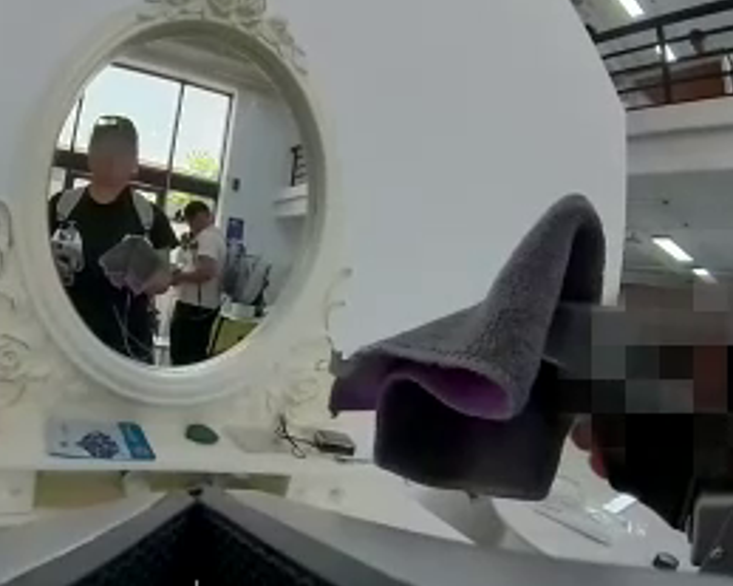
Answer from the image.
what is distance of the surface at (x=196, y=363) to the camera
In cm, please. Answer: Approximately 66.2 cm.
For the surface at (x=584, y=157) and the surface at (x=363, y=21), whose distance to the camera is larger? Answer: The surface at (x=584, y=157).
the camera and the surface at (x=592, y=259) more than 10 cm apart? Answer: Yes.
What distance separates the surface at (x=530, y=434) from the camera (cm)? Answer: Approximately 18.0 cm.
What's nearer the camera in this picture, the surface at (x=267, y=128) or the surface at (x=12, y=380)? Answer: The surface at (x=12, y=380).
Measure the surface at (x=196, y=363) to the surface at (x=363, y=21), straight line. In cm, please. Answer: Approximately 72.3 cm.
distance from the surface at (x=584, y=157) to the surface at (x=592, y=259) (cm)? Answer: Approximately 143.1 cm.
